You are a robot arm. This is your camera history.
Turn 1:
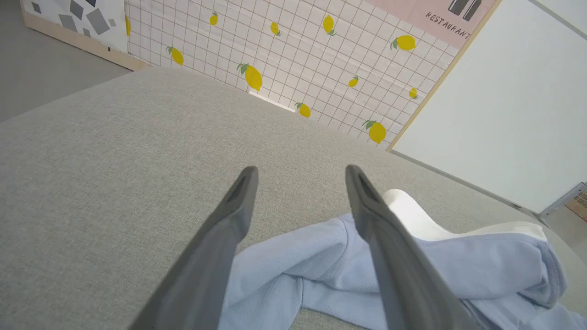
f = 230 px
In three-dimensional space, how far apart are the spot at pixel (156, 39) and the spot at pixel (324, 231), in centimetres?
Approx. 109.2cm
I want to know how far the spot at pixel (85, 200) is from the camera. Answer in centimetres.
Approx. 18.9cm
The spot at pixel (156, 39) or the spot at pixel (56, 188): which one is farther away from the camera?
The spot at pixel (156, 39)
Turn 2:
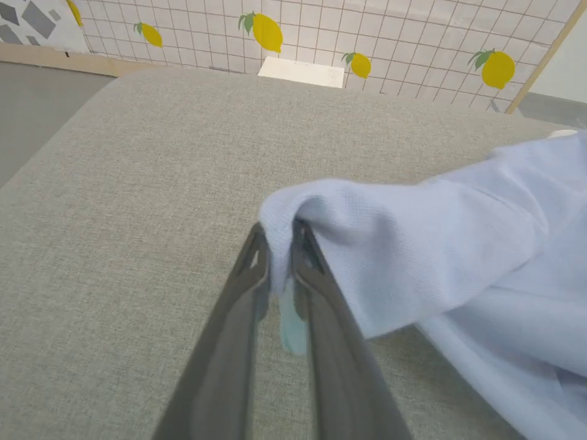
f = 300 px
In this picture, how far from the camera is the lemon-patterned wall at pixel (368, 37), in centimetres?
Approx. 72.8cm
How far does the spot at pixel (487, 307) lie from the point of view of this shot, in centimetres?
Approx. 15.8cm
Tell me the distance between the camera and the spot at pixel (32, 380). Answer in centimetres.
Approx. 15.0cm
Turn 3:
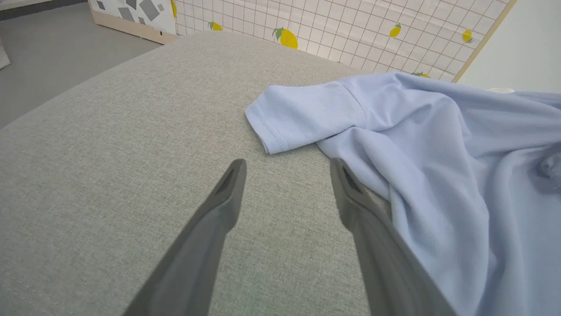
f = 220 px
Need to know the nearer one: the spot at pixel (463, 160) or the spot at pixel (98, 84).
The spot at pixel (463, 160)
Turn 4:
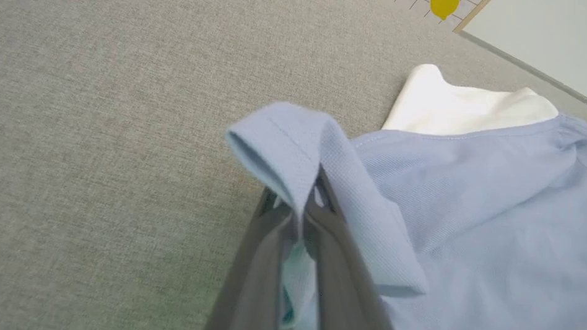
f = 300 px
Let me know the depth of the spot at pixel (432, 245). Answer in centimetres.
Approx. 17.5cm
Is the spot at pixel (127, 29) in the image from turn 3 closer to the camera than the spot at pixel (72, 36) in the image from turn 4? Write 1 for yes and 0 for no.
0
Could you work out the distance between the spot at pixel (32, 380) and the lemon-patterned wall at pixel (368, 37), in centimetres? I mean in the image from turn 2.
Approx. 85.7cm
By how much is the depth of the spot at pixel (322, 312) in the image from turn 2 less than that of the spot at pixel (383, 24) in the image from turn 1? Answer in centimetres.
69.8cm
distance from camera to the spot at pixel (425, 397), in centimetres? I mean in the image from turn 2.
Approx. 16.1cm
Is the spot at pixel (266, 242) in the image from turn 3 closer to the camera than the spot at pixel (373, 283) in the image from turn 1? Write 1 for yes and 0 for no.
1
